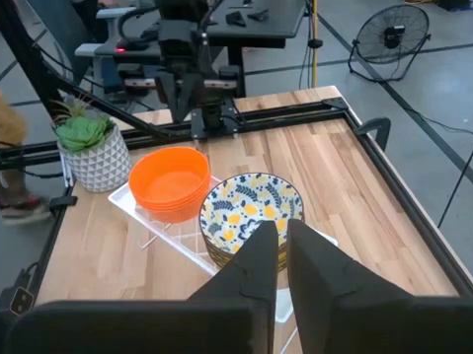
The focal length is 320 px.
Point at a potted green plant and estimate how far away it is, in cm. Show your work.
Position in the image: (91, 143)
Opposite edges: (63, 157), (118, 130)
Apparent size = √((118 − 63)² + (157 − 130)²) = 61 px
Actual size ≈ 12.7 cm
Distance = focal length × actual size / apparent size = 320 × 12.7 / 61 = 66.6 cm
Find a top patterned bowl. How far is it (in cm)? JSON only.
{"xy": [253, 199], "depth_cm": 43.1}
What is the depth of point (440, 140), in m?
2.152
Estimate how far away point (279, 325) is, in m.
0.509
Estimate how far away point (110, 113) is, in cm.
78.6
